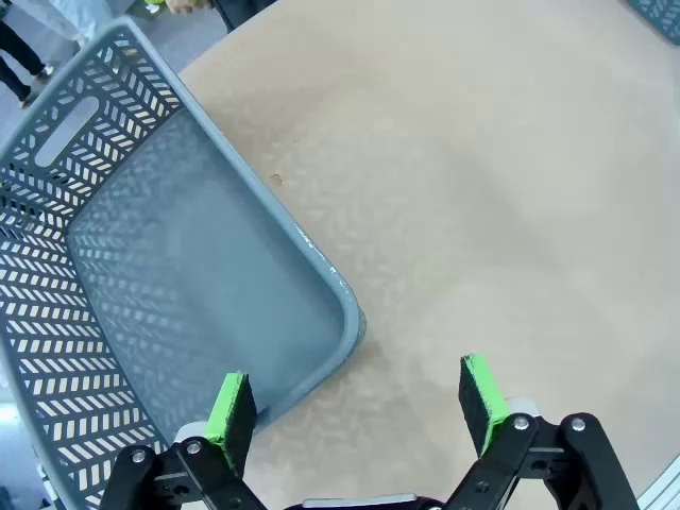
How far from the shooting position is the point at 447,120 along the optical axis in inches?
11.38

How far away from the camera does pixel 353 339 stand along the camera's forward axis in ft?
0.480

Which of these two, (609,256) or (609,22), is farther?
(609,22)

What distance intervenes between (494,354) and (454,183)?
12.9 cm

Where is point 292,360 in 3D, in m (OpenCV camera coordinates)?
(-0.033, 0.077, 0.276)

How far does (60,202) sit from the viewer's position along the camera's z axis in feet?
1.032

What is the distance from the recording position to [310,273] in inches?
11.20

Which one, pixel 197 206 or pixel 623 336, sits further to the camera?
pixel 197 206

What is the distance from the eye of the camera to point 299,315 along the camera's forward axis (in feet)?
0.923

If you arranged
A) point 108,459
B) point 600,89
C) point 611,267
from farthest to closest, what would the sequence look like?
point 600,89, point 611,267, point 108,459

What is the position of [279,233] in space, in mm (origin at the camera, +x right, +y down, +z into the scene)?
(-44, -17, 294)

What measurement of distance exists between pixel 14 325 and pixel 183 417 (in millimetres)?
157

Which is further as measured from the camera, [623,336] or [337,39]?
[337,39]

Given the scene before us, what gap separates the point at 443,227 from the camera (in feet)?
0.898

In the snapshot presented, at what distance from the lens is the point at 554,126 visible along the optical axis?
271mm

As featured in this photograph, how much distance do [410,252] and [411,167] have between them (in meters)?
0.067

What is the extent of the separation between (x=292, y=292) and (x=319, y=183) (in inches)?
3.47

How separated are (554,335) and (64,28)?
263.9 centimetres

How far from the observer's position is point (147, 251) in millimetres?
316

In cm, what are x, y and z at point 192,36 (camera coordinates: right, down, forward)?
(-69.5, -105.2, 154.7)

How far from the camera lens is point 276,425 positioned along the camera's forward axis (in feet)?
0.879

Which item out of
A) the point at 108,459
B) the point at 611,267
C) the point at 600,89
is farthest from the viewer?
the point at 600,89

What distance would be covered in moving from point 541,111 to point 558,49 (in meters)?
0.082
